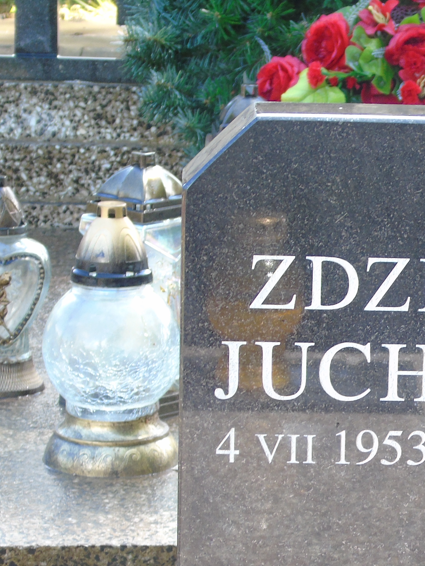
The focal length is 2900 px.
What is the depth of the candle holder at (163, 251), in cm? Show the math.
Edges: (163, 167), (160, 414)
Actual size: about 27.7 cm
Size in pixels = sqrt((163 - 160)^2 + (414 - 167)^2) = 247 px
Distance from the camera = focal length * actual size / size in pixels = 2900 * 27.7 / 247 = 325.2 cm
